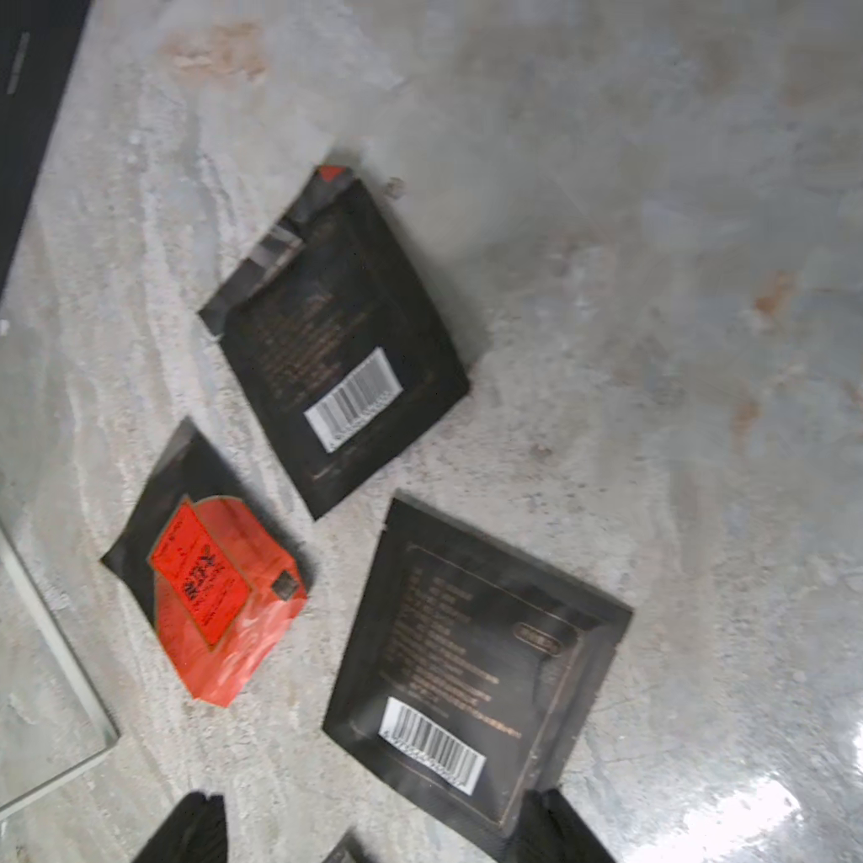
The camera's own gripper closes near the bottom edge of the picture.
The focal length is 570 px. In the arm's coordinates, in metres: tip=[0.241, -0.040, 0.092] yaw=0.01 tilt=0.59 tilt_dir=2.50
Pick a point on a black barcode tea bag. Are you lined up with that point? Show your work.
Black barcode tea bag: at (326, 327)
Spot straight below the gripper: (503, 638)
Error right in the picture ≈ -0.061 m
Error up in the picture ≈ 0.093 m
Picture right, in the arm's axes = (cos(yaw), sin(yaw)) = (cos(0.01), sin(0.01)) = (1.000, 0.010)
Picture up, in the arm's axes = (-sin(yaw), cos(yaw)) = (-0.010, 1.000)
Move = error right * picture right + error up * picture up = -0.061 * (1.000, 0.010) + 0.093 * (-0.010, 1.000) = (-0.062, 0.092) m
New position = tip + move = (0.241, -0.040) + (-0.062, 0.092) = (0.179, 0.052) m
Distance to move = sqrt((-0.062)^2 + 0.092^2) = 0.111 m
Lined up (within 0.02 m)? 0.111 >= 0.02, so no
